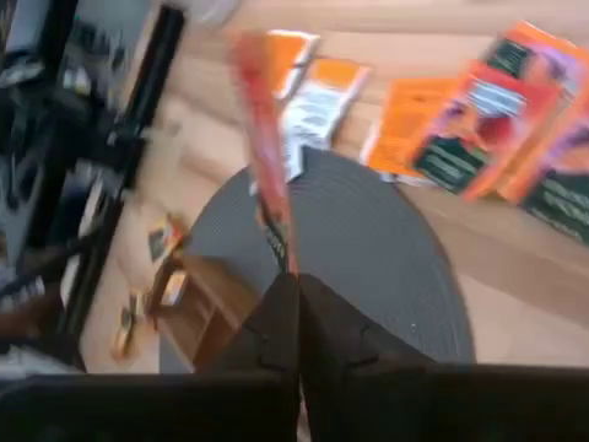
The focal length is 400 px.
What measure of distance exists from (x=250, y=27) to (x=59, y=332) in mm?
616

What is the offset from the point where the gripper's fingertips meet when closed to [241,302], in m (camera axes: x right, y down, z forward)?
(-0.048, 0.053, 0.240)

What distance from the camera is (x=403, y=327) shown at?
271 mm

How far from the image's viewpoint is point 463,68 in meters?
0.28

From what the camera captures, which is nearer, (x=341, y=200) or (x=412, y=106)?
(x=412, y=106)

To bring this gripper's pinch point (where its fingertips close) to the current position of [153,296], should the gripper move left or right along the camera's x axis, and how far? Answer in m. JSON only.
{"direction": "left", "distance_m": 0.143}

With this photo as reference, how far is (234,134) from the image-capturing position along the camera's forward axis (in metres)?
0.45

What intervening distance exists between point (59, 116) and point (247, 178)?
330mm

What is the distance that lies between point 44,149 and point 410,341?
554mm

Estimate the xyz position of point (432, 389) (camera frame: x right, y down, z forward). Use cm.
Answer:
(1.4, 1.7, 4.0)

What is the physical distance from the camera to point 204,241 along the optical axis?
1.491 ft

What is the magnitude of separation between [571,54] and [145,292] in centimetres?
50.2

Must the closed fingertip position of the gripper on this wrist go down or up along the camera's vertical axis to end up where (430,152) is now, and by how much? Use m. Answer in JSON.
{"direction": "up", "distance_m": 0.065}

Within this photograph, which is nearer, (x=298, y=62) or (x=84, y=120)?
(x=298, y=62)

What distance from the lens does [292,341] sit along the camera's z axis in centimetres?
6.8

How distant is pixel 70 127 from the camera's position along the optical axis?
554 millimetres

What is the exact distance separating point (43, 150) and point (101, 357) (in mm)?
336

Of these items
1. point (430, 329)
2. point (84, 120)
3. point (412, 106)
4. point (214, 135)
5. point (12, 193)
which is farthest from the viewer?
point (12, 193)

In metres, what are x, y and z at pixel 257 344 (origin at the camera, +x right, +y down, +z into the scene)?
(-0.006, 0.020, 0.065)

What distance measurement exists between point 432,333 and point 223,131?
0.33m

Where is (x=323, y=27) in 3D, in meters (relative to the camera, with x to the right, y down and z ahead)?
(0.026, -0.183, 0.379)

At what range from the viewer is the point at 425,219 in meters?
0.28

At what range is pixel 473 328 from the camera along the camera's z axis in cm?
24.3

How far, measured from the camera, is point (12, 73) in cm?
40.7

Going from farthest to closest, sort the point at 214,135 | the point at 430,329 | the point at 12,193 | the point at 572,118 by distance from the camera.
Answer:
the point at 12,193, the point at 214,135, the point at 430,329, the point at 572,118

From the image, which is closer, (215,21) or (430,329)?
(430,329)

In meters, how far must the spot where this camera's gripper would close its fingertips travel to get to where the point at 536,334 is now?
0.17
